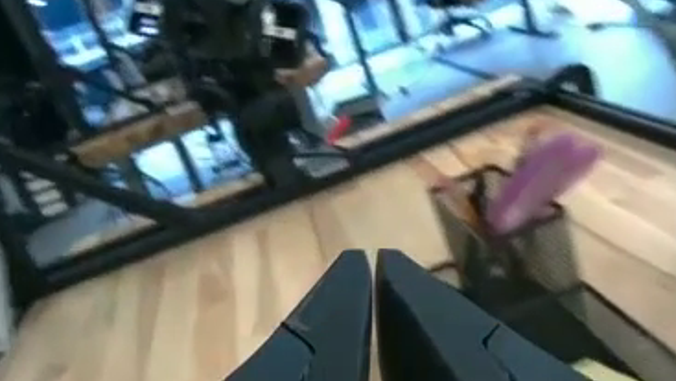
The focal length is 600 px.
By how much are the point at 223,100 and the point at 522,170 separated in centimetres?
45.2

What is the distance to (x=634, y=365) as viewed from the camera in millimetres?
337

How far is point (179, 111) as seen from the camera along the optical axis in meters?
1.699

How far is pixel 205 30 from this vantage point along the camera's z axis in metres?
0.575

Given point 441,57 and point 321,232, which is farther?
point 441,57

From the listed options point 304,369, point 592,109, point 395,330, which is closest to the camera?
point 304,369

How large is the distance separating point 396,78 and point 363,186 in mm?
3268

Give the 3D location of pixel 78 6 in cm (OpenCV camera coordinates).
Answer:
(-135.6, -96.2, 307.1)

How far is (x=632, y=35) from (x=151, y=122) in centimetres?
310.6

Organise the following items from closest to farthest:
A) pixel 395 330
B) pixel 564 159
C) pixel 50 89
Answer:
pixel 395 330 < pixel 564 159 < pixel 50 89

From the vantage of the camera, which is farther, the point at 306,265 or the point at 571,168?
the point at 306,265

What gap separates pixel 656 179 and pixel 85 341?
57.0 centimetres

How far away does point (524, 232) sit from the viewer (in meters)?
0.344

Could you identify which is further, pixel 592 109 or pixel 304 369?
pixel 592 109

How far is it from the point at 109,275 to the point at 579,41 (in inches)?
145.55

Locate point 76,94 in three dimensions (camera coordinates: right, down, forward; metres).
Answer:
(-1.006, -0.369, 2.270)

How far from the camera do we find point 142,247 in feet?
2.504

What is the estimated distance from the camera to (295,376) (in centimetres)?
6.2

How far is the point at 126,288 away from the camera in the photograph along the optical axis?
697mm

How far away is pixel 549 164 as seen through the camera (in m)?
0.302

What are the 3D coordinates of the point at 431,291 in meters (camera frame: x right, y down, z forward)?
(0.013, 0.015, 0.087)

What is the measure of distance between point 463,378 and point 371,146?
75.0 cm

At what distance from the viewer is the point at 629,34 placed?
145.21 inches
